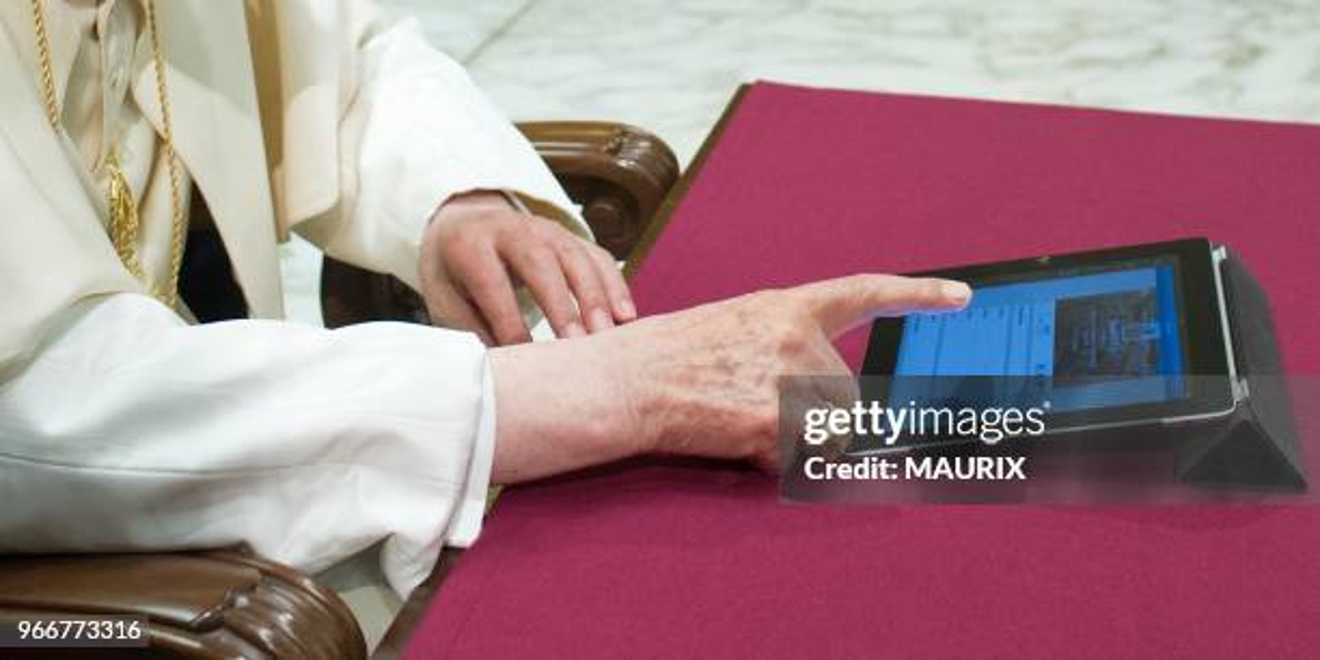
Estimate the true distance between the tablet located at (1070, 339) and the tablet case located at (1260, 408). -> 0.12 metres.
